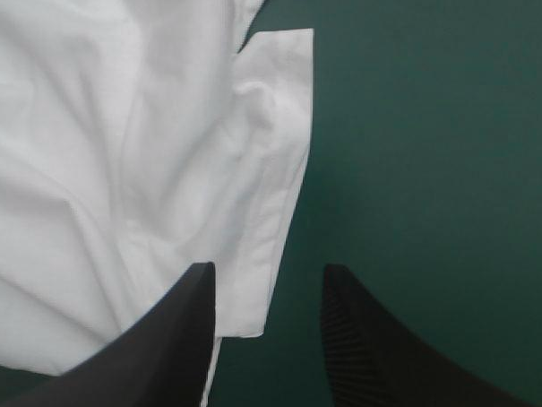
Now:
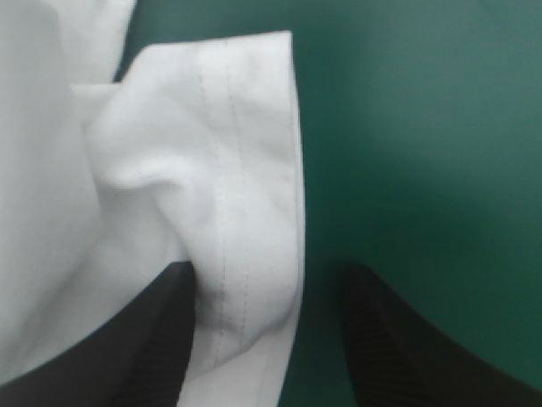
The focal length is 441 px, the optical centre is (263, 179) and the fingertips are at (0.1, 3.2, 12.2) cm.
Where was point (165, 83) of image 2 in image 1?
[266, 47]
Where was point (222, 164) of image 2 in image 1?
[279, 86]
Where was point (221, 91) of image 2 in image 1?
[284, 49]
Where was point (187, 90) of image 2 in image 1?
[271, 49]
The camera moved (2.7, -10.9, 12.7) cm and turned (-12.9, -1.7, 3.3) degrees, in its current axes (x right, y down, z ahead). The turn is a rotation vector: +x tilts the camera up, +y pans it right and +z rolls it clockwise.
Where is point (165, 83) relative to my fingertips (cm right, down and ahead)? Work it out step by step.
Same point in image 1: (266, 47)
Lens distortion: small
Corrected for the turn = (266, 47) rotated by (12.9, 1.7, -3.3) degrees = (269, -72)
Disparity in y = -72 - 83 = -155 px
Pixels from centre = -72 - 179 = -251 px
Depth = (focal length * move down - pixels from centre * move ahead) / disparity = (441 * (-10.9) - (-251) * 12.7) / (-155) = (-4806.9 - (-3187.7)) / (-155) = -1619.2 / (-155) = 10.4 cm
Right of the camera = (x - centre x) * depth / focal length = (165 - 263) * 10.4 / 441 = -2.3 cm
Down from the camera = (y - centre y) * depth / focal length = (83 - 179) * 10.4 / 441 = -2.3 cm
From the fingertips = (right, down, depth) - fingertips = (-2.3, -2.3, 10.4) - (0.1, 3.2, 12.2) = (-2.4, -5.5, -1.8) cm
Between the fingers? no
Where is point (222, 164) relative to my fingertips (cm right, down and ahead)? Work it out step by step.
Same point in image 1: (279, 86)
Lens distortion: small
Corrected for the turn = (279, 86) rotated by (12.9, 1.7, -3.3) degrees = (285, -26)
Disparity in y = -26 - 164 = -190 px
Pixels from centre = -26 - 179 = -205 px
Depth = (focal length * move down - pixels from centre * move ahead) / disparity = (441 * (-10.9) - (-205) * 12.7) / (-190) = (-4806.9 - (-2603.5)) / (-190) = -2203.4 / (-190) = 11.6 cm
Right of the camera = (x - centre x) * depth / focal length = (222 - 263) * 11.6 / 441 = -1.1 cm
Down from the camera = (y - centre y) * depth / focal length = (164 - 179) * 11.6 / 441 = -0.4 cm
From the fingertips = (right, down, depth) - fingertips = (-1.1, -0.4, 11.6) - (0.1, 3.2, 12.2) = (-1.2, -3.6, -0.6) cm
Between the fingers? no
